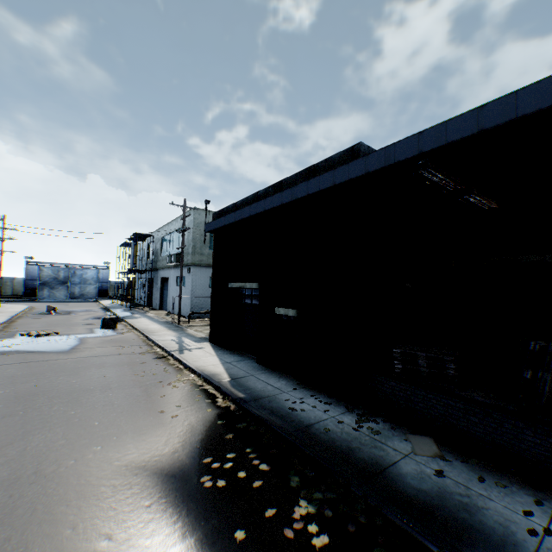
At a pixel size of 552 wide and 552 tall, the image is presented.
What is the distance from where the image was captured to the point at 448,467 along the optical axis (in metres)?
4.90

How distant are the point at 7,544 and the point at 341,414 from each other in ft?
19.8

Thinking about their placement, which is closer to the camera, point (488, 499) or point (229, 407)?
point (488, 499)

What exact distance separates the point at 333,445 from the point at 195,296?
21012 millimetres

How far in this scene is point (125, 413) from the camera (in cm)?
697

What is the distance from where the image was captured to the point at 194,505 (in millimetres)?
4121

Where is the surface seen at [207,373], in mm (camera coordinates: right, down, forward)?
(-2407, 3436, 9688)

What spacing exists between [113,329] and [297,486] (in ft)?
61.6

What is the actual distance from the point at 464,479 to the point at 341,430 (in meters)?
2.24

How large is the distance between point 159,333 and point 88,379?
8.17m

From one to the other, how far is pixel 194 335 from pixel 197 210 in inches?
432

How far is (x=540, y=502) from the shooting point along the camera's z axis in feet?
13.6

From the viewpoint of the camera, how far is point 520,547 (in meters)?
3.40

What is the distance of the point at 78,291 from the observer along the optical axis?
48.0 meters

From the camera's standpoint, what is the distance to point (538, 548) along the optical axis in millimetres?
3383

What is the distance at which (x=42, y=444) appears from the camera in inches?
218

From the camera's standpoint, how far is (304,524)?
385 cm

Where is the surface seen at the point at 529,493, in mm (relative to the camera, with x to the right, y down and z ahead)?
(3966, 3412, 4324)

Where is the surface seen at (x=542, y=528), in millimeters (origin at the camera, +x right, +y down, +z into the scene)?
(3555, 3360, 3676)

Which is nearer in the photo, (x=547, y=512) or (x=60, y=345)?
(x=547, y=512)

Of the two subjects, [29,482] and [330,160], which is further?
[330,160]

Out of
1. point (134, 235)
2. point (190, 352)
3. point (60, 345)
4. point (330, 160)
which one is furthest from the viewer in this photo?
point (134, 235)

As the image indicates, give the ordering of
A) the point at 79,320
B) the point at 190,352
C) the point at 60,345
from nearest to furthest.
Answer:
the point at 190,352, the point at 60,345, the point at 79,320
